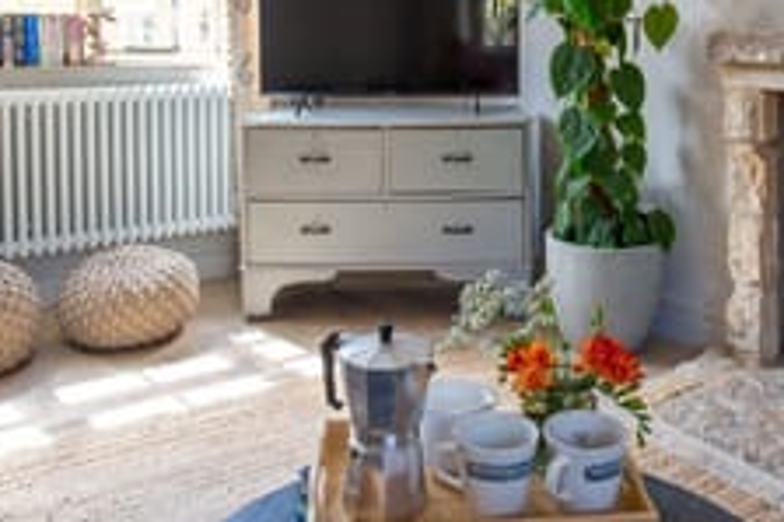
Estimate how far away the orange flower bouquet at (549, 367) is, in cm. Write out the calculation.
Opposite edges: (465, 285), (646, 441)
Real size ≈ 29.8 cm
Size in the image = √((646 − 465)² + (441 − 285)²) = 239 px
Focal length ≈ 900 px
Depth = focal length × real size / size in the image = 900 × 29.8 / 239 = 112.2 cm
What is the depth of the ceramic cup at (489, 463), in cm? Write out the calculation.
Opposite edges: (493, 409), (493, 517)
Real size ≈ 11.9 cm
Size in the image = 517 − 409 = 108 px
Depth = focal length × real size / size in the image = 900 × 11.9 / 108 = 99.2 cm
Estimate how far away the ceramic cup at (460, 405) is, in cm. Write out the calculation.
Opposite edges: (423, 447), (494, 385)
Real size ≈ 11.7 cm
Size in the image = √((494 − 423)² + (447 − 385)²) = 94 px
Depth = focal length × real size / size in the image = 900 × 11.7 / 94 = 112.0 cm
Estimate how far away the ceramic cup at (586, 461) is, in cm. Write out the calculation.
Opposite edges: (586, 409), (586, 513)
Real size ≈ 11.5 cm
Size in the image = 513 − 409 = 104 px
Depth = focal length × real size / size in the image = 900 × 11.5 / 104 = 99.5 cm
